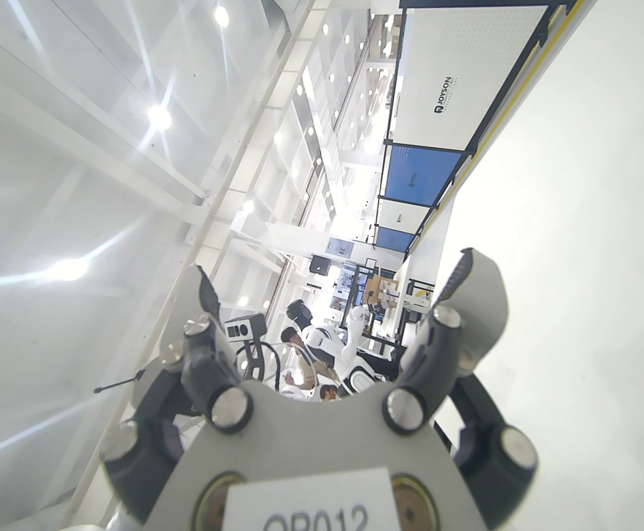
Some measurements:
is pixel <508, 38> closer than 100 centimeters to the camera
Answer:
no
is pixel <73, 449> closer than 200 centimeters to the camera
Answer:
no
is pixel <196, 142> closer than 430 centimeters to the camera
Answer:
no
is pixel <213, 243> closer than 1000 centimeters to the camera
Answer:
yes
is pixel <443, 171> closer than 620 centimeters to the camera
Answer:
yes
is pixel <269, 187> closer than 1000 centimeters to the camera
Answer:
yes
